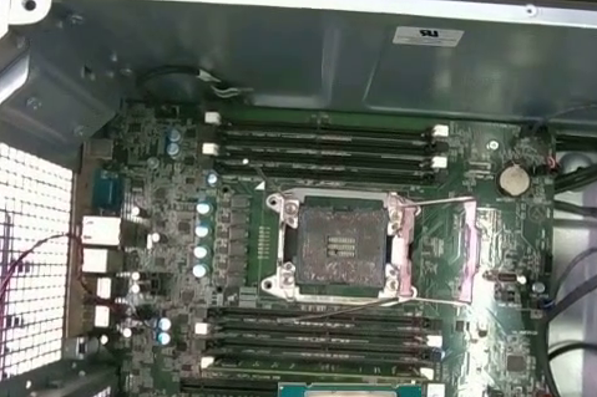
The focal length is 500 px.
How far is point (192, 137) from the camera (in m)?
0.330
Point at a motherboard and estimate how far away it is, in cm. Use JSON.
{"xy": [309, 247], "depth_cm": 32.7}
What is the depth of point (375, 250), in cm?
32.8
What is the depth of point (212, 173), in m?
0.322
